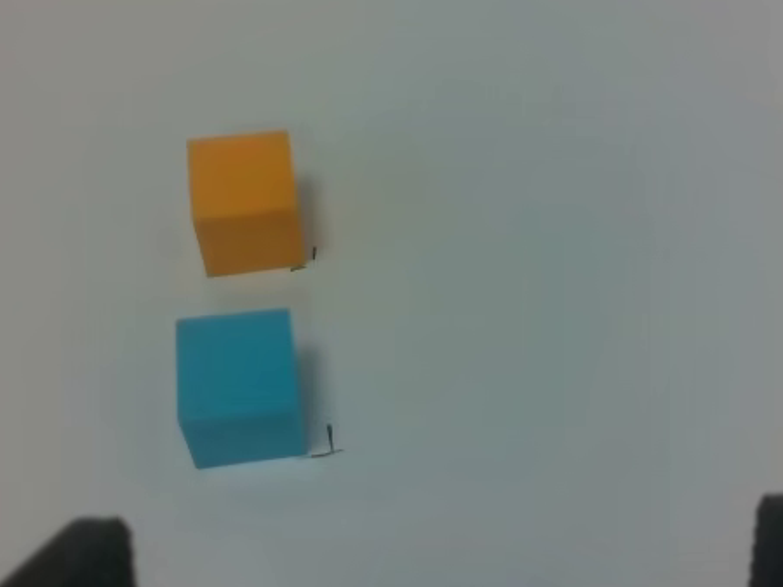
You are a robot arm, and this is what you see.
As the crow flies, the orange matte cube near (242, 175) to the blue cube near (239, 373) is 9 centimeters.
A gripper closing on the blue cube near (239, 373) needs an opening of about 4 centimeters.
The orange matte cube near (242, 175) has a width of 4 centimeters.
